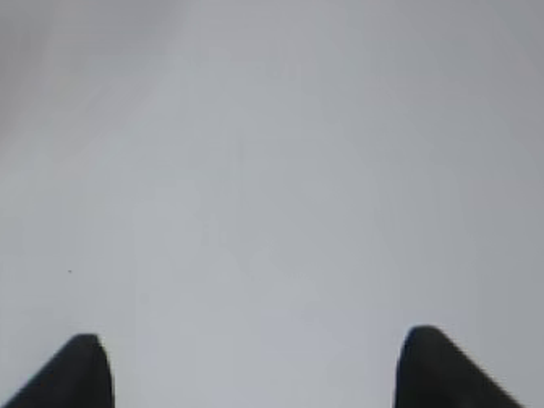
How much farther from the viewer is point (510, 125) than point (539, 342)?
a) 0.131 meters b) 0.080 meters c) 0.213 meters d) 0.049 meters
b
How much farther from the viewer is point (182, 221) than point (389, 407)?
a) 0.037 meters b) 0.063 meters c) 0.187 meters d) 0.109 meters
b
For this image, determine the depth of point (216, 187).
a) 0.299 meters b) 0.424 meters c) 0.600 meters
b
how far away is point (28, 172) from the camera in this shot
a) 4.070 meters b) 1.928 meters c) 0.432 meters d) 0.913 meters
c
